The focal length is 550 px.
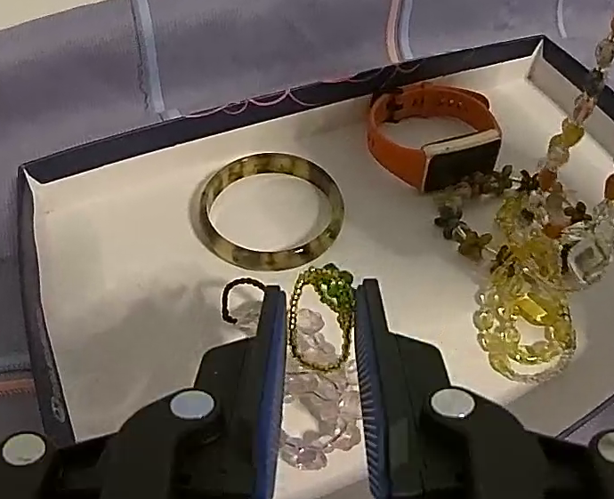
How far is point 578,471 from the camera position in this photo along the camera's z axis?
7.3 centimetres

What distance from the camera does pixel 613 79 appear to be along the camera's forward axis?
12.39 inches

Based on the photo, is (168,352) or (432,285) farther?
(432,285)

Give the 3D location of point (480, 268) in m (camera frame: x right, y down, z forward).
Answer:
(0.073, 0.009, 0.223)

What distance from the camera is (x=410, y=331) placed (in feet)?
0.68

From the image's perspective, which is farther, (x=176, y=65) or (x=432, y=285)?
(x=176, y=65)

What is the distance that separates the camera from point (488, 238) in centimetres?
22.4

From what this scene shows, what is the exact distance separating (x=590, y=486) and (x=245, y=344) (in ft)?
0.22

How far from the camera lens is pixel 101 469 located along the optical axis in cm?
7.4

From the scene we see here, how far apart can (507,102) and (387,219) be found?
121 millimetres

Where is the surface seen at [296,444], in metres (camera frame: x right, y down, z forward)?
(-0.004, 0.066, 0.177)

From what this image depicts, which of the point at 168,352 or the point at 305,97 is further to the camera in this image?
the point at 305,97

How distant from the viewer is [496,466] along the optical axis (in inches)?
2.71

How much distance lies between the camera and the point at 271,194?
0.808ft

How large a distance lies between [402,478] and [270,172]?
195 mm

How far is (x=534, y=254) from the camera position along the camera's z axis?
215 mm

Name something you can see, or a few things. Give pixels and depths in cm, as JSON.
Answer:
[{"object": "yellow beads", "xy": [529, 326], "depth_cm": 20.6}]

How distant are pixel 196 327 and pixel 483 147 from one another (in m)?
0.15
